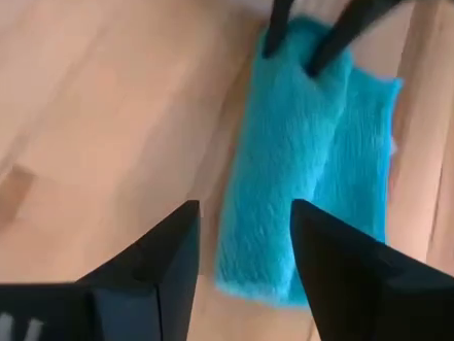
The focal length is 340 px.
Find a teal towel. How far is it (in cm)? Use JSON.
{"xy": [313, 149], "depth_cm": 18.4}
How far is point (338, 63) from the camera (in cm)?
21.0
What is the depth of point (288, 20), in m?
0.22
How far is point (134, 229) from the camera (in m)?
0.16
